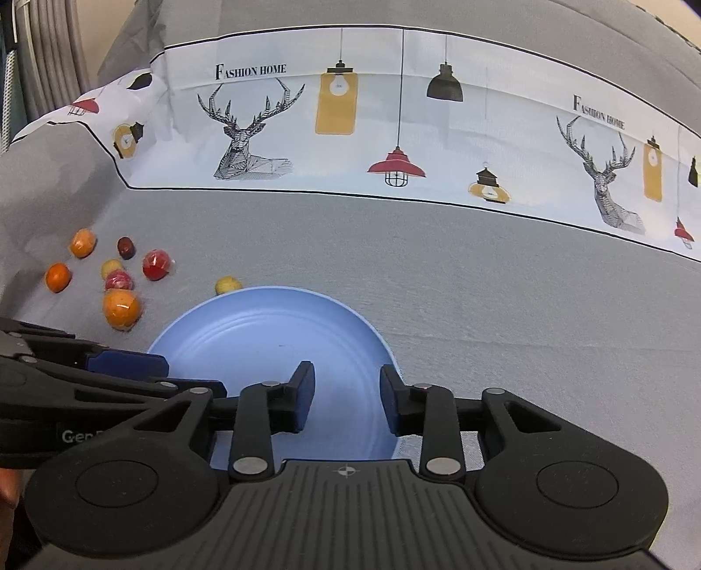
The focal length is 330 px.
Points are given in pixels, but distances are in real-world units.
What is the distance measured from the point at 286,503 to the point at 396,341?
0.737ft

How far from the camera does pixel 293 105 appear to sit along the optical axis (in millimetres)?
457

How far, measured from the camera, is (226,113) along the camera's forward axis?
0.48 metres

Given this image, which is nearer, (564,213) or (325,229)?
(325,229)

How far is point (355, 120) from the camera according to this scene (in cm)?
45.1

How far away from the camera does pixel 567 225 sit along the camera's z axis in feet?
1.27

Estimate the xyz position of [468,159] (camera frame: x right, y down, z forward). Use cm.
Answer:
(18.1, -20.1, 43.9)

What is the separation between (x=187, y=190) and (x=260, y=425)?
457 mm

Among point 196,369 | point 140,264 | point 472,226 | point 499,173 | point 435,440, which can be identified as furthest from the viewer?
point 499,173

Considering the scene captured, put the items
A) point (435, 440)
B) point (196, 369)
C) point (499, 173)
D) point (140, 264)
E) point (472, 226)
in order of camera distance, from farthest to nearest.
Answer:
point (499, 173)
point (472, 226)
point (140, 264)
point (196, 369)
point (435, 440)

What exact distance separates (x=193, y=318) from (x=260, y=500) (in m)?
0.23

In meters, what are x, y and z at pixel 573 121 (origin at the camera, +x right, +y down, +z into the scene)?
(0.381, -0.291, 0.397)

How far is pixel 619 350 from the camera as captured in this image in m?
0.25

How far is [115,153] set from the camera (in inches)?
14.99

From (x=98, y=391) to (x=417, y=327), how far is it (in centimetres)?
24.0

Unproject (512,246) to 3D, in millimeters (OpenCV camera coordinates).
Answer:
(195, -55, 350)

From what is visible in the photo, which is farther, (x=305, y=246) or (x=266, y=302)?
(x=305, y=246)

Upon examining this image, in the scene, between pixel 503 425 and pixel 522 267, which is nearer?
pixel 503 425

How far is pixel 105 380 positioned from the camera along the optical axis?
0.09m

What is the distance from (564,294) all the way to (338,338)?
0.25 m

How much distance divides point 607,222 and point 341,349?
47.5 centimetres

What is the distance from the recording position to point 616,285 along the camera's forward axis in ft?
1.01

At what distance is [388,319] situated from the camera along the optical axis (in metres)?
0.28
